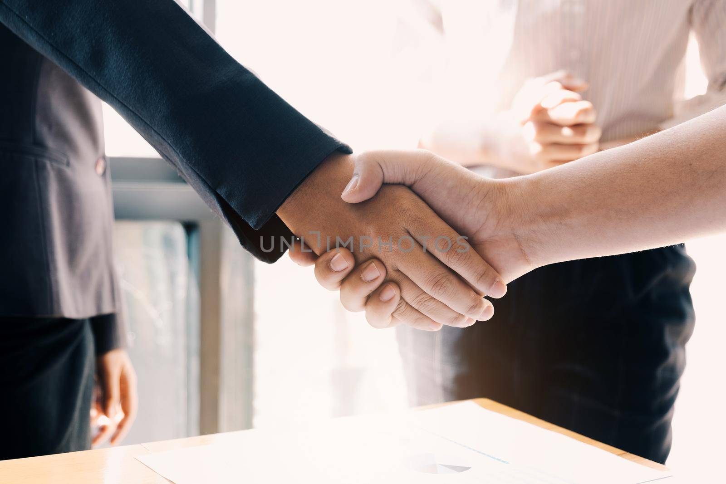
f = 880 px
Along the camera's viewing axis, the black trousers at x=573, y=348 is 1.15 m out.
